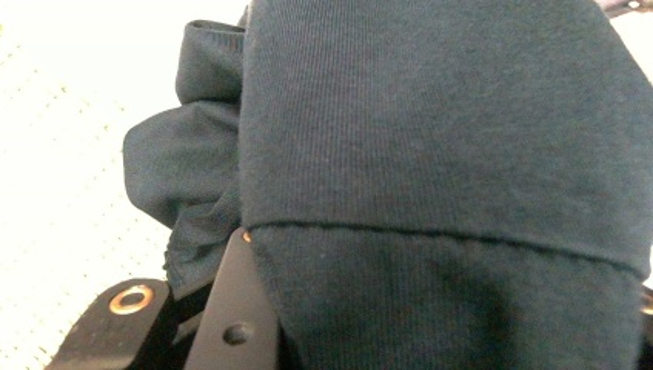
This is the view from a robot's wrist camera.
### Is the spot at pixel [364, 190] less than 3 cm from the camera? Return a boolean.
false

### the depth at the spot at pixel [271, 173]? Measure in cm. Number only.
6.9

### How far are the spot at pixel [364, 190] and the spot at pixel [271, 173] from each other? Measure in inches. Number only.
0.8

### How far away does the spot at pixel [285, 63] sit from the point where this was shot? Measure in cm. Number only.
7.4

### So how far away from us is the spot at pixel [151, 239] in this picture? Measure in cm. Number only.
27.7

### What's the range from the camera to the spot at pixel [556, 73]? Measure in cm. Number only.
6.7

